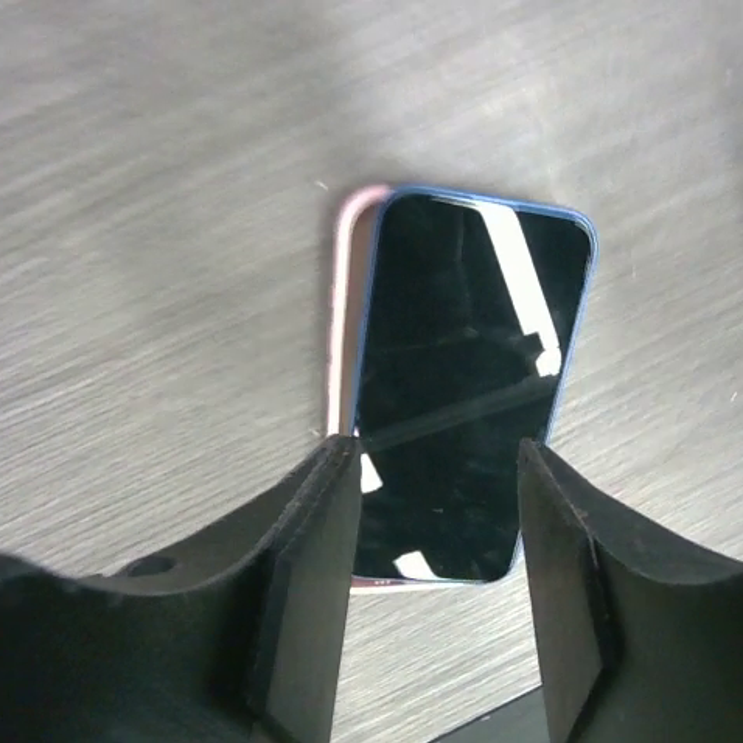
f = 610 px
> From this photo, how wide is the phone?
About 73 millimeters.
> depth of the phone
About 216 millimeters.
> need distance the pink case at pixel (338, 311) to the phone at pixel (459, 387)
About 49 millimeters.
